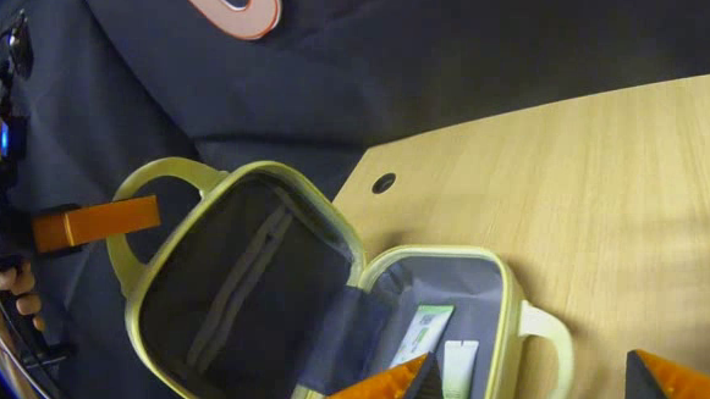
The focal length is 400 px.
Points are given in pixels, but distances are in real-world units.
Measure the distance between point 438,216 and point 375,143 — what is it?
0.32 metres

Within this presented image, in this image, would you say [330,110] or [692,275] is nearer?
[692,275]

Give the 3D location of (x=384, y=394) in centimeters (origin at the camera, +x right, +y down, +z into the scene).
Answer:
(0.4, 7.6, 12.2)

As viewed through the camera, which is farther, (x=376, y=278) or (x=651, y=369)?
(x=376, y=278)

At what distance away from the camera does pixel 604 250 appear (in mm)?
340

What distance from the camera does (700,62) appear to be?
0.35 meters

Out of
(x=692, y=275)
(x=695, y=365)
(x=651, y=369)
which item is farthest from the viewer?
(x=692, y=275)

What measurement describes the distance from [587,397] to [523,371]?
6.9cm

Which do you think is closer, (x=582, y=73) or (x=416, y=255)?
(x=416, y=255)

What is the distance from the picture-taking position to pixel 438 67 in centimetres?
59.2

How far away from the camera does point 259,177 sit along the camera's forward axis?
0.40 m

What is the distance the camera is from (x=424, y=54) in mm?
580

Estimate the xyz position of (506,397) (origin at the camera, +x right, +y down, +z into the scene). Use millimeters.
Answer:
(104, 181, 260)

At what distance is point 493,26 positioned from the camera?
48.1 centimetres

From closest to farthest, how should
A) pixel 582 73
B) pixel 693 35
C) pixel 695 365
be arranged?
pixel 695 365
pixel 693 35
pixel 582 73

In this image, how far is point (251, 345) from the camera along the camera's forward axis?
1.186 ft

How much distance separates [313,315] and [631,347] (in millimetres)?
325

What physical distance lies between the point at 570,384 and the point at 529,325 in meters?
0.08

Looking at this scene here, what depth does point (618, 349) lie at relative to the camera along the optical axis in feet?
0.86

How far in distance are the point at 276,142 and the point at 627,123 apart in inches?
30.08

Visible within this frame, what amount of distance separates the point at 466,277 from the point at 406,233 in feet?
0.68

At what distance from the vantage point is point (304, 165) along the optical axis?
0.95 metres

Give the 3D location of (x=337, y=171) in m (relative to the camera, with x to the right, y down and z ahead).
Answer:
(-0.042, -0.073, 0.929)
